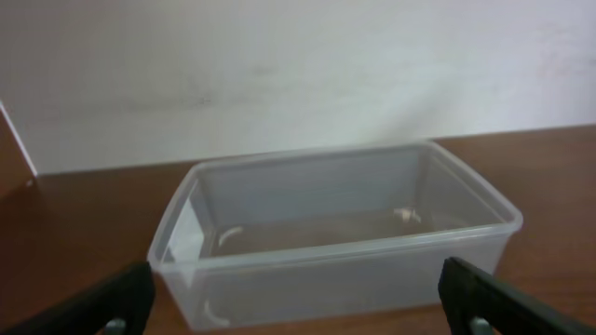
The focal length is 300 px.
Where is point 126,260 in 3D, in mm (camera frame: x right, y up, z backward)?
(-225, -120, -391)

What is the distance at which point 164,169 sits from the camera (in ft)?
2.061

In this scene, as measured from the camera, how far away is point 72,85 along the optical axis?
58.7 cm

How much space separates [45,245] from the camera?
1.419 ft

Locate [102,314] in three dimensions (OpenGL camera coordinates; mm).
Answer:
(-47, -35, -71)

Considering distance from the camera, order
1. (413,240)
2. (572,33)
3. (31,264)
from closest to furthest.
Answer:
1. (413,240)
2. (31,264)
3. (572,33)

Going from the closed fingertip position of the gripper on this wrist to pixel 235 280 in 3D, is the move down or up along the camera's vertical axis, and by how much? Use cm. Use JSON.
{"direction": "down", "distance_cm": 6.0}

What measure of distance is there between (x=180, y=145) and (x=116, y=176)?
0.140 meters

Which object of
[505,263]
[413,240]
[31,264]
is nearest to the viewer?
[413,240]

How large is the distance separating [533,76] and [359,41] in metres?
0.361

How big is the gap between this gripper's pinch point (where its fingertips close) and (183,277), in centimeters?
18.0

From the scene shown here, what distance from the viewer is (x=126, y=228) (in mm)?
452

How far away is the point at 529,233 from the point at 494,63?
0.369 m

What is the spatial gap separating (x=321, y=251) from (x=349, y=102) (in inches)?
17.03

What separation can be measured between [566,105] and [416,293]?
0.616 m

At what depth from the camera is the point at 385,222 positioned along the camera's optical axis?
0.410m

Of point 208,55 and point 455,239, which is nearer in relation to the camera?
point 455,239

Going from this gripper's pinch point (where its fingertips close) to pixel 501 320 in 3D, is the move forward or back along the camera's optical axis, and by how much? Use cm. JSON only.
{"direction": "back", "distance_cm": 2.6}

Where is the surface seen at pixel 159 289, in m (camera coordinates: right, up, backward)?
(-0.158, -0.138, -0.342)

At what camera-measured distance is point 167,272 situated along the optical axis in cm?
23.4

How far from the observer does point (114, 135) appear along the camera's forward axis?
24.95 inches

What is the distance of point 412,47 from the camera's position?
1.870ft

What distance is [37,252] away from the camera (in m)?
0.419

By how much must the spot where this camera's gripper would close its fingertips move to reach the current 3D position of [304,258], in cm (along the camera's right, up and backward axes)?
(0.6, -3.7, -14.4)

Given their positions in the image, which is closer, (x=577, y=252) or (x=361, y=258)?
(x=361, y=258)

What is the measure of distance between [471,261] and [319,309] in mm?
144

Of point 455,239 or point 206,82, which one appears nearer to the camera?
point 455,239
